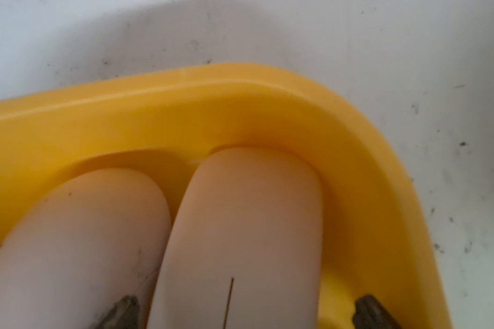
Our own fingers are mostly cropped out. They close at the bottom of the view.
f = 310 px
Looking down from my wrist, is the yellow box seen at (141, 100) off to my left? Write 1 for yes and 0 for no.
1
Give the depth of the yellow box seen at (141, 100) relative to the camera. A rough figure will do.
92 mm
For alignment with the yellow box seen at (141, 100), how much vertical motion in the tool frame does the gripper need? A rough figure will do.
Up 55 mm
